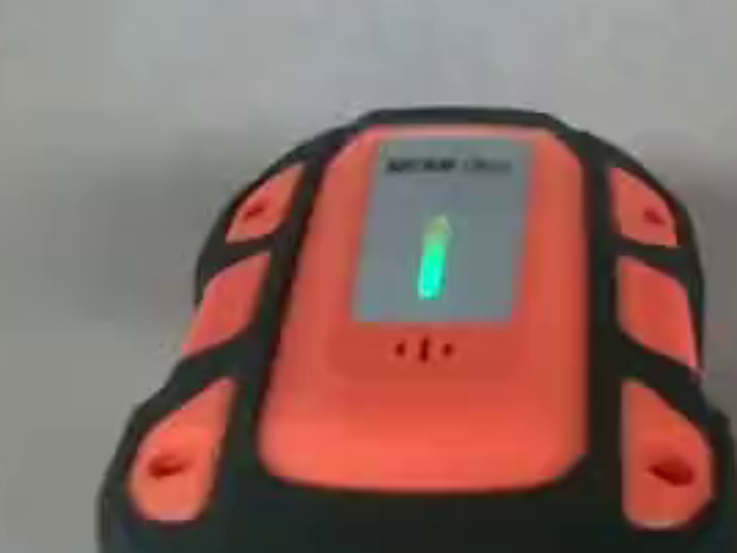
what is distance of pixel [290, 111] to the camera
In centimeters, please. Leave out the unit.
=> 20.8
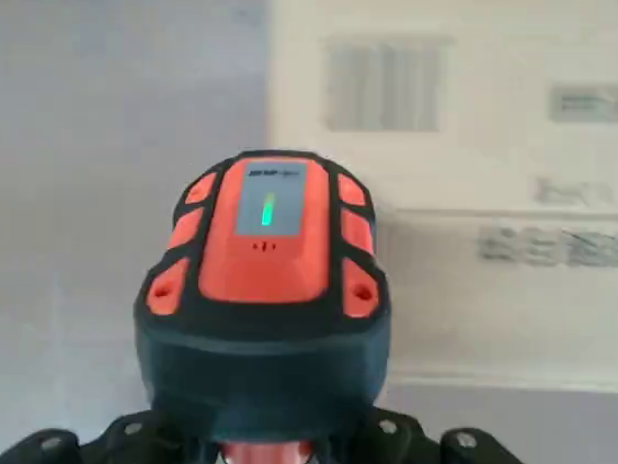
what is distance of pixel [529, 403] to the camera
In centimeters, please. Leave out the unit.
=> 47.9
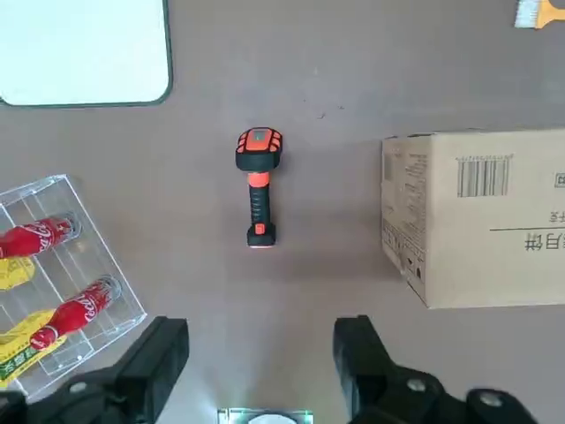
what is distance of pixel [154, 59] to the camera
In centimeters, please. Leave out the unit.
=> 57.6
